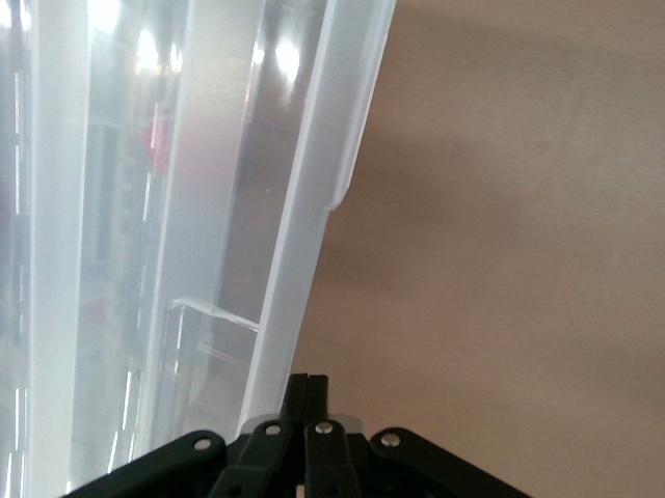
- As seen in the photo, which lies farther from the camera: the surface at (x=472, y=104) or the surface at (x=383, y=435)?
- Farther: the surface at (x=472, y=104)
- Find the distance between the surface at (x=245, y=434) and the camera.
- 0.124 m, roughly.
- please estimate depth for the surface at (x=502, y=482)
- Depth: 0.093 m.
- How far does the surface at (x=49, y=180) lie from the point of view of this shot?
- 0.260 m.
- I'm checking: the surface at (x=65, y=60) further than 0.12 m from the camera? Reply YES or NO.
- YES
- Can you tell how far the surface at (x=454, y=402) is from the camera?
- That's 0.313 m.
